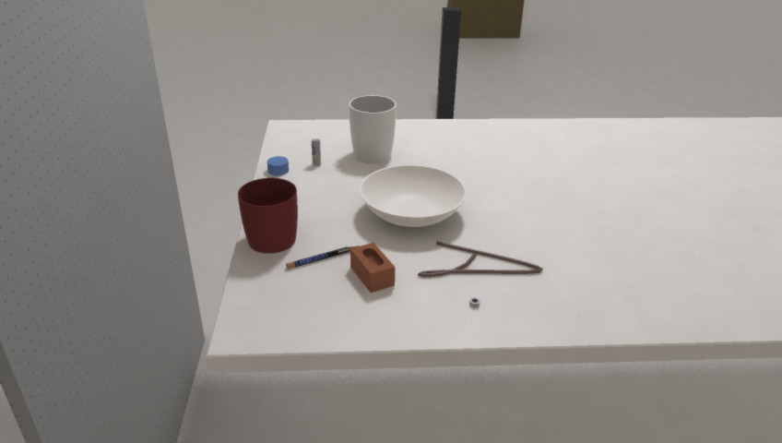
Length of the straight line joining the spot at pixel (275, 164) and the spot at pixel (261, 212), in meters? 0.261
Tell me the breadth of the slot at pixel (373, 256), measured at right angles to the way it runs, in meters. 0.019
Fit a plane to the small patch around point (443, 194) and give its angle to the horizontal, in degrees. 42
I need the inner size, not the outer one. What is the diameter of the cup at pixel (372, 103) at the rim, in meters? 0.082
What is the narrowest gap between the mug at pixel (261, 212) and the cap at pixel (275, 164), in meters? 0.139
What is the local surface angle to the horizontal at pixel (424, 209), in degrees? 0
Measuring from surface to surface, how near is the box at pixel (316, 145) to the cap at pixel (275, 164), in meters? 0.045
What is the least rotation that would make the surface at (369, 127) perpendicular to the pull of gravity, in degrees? 88
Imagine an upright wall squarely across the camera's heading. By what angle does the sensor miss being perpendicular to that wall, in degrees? 58
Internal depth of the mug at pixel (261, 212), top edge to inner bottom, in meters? 0.079
